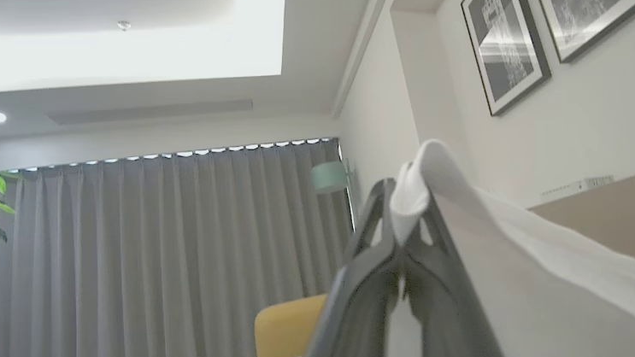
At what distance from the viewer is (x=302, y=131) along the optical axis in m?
4.13

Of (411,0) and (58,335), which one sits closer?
(411,0)

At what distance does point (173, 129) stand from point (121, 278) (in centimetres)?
130.5

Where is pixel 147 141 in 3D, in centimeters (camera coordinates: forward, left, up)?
(394.5, 145.2, 33.2)

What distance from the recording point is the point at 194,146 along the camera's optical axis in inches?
156.67

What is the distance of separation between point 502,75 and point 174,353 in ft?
10.46

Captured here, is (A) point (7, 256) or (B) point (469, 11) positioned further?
(A) point (7, 256)

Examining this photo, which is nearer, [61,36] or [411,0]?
[411,0]

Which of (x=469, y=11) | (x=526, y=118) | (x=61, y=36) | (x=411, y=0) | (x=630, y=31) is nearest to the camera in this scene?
(x=630, y=31)

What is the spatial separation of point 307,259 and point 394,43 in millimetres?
2214

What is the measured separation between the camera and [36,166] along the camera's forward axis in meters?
3.79

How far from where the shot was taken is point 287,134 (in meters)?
4.12

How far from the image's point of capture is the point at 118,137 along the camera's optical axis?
12.863 feet

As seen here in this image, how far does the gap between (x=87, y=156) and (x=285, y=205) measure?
1677 mm

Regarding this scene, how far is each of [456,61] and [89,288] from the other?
323.6 centimetres

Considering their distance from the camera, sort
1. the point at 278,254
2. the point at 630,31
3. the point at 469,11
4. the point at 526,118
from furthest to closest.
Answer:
the point at 278,254 → the point at 469,11 → the point at 526,118 → the point at 630,31

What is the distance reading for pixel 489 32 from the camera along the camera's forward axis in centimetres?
172.8

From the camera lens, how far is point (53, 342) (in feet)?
11.41

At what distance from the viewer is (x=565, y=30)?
4.147 feet

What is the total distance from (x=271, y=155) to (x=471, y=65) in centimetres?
242.2

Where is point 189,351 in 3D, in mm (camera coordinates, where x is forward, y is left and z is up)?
(3546, 976, -1348)

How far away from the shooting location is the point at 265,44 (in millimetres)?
3056

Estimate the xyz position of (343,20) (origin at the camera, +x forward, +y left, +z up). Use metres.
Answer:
(2.736, -0.169, 1.046)
